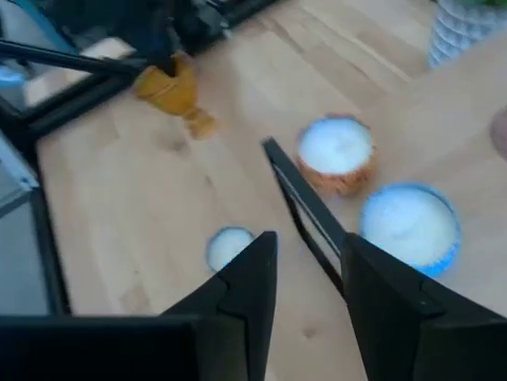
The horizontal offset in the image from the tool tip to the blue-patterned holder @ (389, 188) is 6cm right.
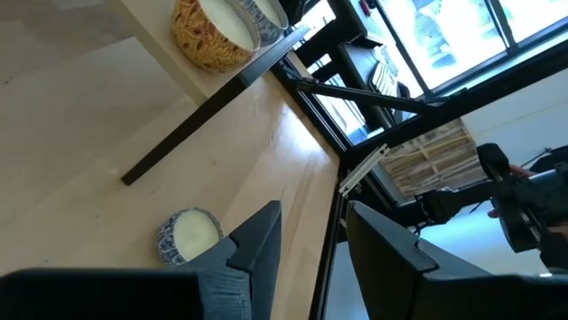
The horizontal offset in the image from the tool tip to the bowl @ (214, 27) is 6cm left.
